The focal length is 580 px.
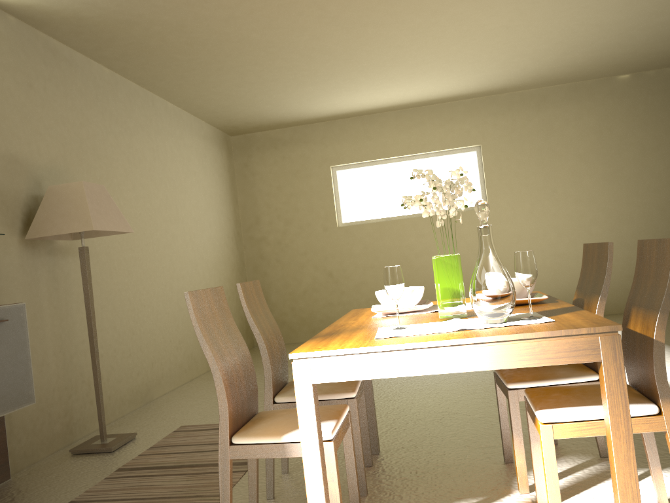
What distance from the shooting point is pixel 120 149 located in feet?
17.0

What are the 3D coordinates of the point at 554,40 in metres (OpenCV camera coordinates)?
(2.17, -2.09, 5.74)

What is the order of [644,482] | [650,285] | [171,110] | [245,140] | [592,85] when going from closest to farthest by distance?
[650,285] → [644,482] → [171,110] → [592,85] → [245,140]

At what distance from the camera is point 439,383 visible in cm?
466

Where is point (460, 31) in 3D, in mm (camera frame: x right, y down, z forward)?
(1132, -1979, 5215)

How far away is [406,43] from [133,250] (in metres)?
3.13

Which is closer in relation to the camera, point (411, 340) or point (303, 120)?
point (411, 340)

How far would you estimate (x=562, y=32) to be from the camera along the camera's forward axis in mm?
5545

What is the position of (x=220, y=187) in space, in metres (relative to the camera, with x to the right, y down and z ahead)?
(-1.49, -0.83, 7.58)

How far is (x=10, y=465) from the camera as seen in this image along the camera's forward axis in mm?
3507

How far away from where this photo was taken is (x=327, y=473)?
6.68ft

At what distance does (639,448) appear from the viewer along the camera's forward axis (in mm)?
2806

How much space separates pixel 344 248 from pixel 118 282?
362 centimetres

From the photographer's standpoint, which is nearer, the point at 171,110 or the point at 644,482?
the point at 644,482

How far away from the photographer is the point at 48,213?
3.79 meters

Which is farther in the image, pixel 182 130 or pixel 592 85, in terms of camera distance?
pixel 592 85

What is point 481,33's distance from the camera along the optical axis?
5320 mm

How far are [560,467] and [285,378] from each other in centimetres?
138

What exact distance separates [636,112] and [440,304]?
6330 mm

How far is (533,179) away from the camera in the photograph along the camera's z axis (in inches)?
296

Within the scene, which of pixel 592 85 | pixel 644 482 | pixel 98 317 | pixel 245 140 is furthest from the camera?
pixel 245 140

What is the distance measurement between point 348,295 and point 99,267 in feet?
12.8

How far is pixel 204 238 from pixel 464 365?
17.9 ft
